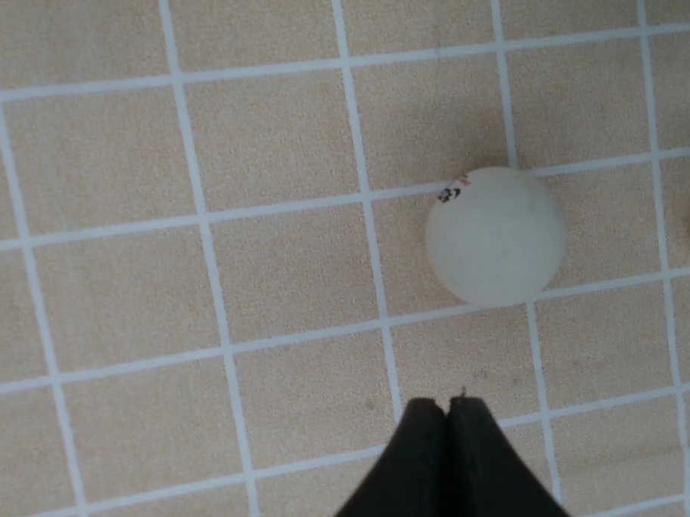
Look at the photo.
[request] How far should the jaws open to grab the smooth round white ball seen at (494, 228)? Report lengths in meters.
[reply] 0.04
